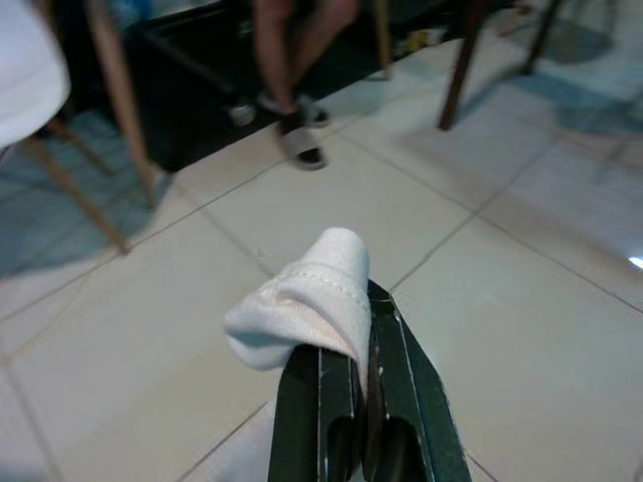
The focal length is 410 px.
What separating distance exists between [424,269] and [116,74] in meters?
0.856

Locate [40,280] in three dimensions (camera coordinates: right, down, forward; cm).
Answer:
(-70.1, 9.7, 100.8)

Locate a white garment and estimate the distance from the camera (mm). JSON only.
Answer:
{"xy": [301, 306], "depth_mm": 77}

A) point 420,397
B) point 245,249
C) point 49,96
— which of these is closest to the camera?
point 420,397

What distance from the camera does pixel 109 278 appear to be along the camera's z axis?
39.40 inches

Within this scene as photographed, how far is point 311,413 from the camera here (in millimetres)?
65

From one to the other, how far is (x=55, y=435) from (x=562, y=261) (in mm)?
1219

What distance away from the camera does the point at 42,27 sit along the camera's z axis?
0.870 metres

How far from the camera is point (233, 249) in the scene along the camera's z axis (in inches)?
41.57

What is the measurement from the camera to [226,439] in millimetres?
801

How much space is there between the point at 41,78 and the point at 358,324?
996 mm

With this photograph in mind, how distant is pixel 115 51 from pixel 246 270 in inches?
22.69

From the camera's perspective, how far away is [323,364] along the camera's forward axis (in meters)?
0.071

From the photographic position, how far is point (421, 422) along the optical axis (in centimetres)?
6.3

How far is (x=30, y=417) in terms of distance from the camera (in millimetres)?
841

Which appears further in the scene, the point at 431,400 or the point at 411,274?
the point at 411,274

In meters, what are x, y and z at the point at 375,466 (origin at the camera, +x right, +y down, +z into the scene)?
(0.008, 0.037, 0.068)

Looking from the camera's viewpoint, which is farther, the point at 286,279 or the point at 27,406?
the point at 27,406
